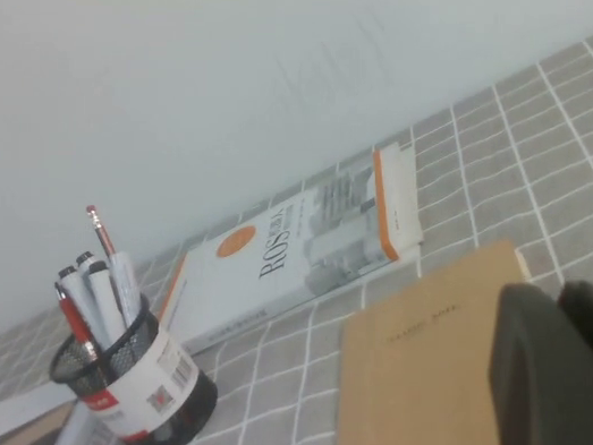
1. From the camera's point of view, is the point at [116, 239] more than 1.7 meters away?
No
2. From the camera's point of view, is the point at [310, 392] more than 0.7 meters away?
No
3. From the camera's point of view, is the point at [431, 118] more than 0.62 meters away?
Yes
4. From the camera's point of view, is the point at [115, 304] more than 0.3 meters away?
Yes
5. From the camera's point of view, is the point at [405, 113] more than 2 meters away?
No
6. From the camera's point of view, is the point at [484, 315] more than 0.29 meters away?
Yes
